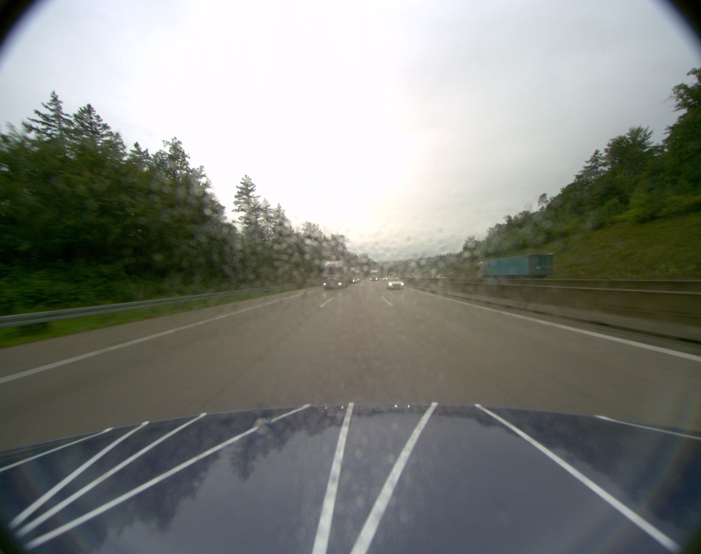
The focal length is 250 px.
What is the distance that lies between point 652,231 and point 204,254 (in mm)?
52277

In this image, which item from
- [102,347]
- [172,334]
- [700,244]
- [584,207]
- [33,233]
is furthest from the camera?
[584,207]

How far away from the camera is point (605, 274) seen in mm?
30553

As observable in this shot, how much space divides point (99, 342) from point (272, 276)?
3349cm

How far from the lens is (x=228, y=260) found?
1031 inches

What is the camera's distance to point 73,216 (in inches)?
568

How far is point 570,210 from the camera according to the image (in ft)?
209

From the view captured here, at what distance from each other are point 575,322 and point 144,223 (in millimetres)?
20366

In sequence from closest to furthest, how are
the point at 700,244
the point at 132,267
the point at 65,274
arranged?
1. the point at 65,274
2. the point at 132,267
3. the point at 700,244

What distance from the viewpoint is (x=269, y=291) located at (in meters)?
26.0

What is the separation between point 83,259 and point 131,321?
767 cm

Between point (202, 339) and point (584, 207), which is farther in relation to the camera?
point (584, 207)

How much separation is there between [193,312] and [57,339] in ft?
19.1

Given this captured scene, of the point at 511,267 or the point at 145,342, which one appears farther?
the point at 511,267

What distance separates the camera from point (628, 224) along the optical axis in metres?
37.0

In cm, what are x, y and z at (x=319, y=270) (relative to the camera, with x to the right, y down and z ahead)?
(-957, -274, 7229)

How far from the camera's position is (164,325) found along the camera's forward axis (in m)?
9.57

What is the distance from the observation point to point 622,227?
37.2 meters

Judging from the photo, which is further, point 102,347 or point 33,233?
point 33,233

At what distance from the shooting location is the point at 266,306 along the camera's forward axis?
14.9 metres

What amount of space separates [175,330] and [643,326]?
13504 mm

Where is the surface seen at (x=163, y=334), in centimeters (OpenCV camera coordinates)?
(-603, 175, 790)

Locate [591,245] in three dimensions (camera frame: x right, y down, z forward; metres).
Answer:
(37.56, -5.32, 38.61)
